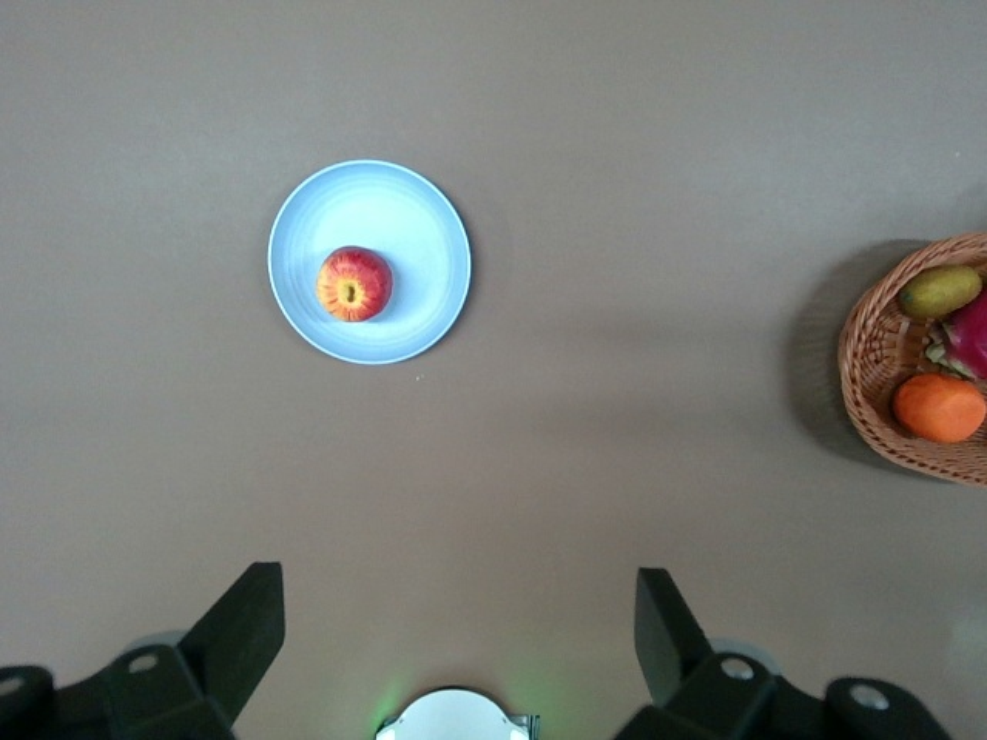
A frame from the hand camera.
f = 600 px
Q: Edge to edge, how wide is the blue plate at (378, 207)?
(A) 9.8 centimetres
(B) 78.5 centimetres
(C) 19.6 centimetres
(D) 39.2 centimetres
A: (C)
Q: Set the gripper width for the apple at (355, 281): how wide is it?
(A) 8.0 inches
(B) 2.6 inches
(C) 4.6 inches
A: (B)
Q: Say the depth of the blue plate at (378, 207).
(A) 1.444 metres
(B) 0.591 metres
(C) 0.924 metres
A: (B)
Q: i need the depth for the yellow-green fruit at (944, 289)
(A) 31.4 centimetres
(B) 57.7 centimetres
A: (B)
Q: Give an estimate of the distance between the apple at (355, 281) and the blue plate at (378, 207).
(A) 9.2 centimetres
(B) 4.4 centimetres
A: (A)
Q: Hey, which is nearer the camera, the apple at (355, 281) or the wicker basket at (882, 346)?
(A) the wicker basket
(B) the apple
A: (B)
